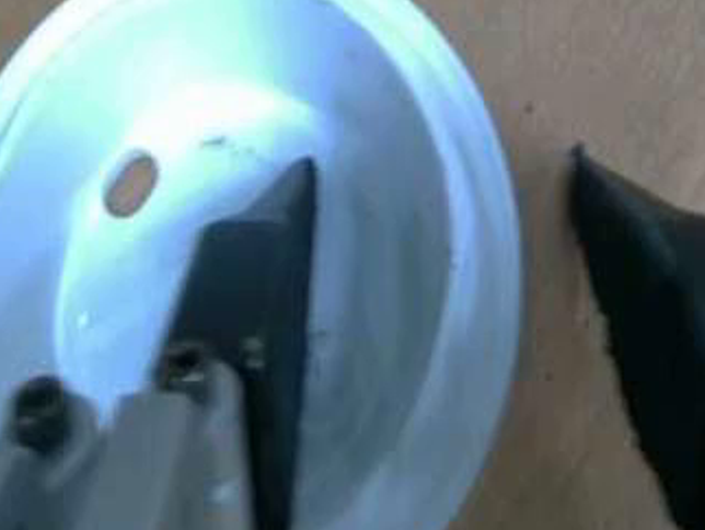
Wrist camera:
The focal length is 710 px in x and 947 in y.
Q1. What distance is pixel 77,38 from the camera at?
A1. Approx. 13.4 cm.

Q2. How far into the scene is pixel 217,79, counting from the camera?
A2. Approx. 14.9 cm.

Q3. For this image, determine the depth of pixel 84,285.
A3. Approx. 14.2 cm.

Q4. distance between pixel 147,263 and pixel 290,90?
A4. Approx. 4.0 cm.

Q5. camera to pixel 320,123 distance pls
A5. Approx. 14.7 cm.

